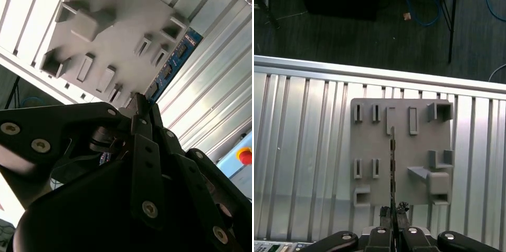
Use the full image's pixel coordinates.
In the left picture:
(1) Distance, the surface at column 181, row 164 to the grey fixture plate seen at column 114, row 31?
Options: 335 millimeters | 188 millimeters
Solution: 335 millimeters
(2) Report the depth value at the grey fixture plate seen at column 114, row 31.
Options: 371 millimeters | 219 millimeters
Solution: 371 millimeters
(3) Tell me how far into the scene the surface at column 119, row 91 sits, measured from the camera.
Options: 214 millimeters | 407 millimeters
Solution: 407 millimeters
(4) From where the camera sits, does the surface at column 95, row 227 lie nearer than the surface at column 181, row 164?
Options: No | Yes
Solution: Yes
